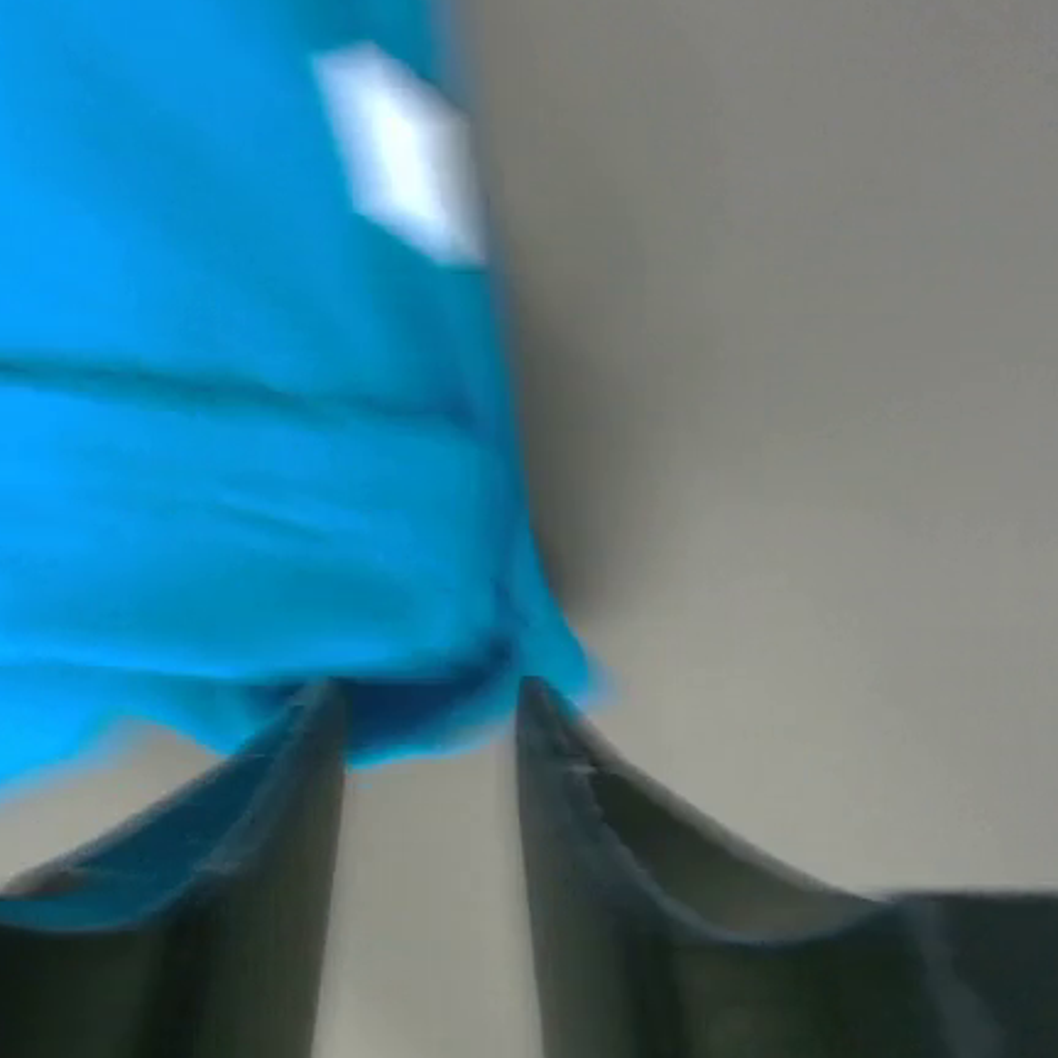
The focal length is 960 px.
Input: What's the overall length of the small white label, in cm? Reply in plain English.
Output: A ruler laid along the small white label would read about 3.6 centimeters.
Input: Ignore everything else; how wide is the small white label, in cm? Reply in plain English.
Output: The width across the small white label works out to 2.2 centimeters.
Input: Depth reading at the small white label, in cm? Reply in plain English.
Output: Along the camera's viewing axis, the small white label is 16.2 centimeters out.
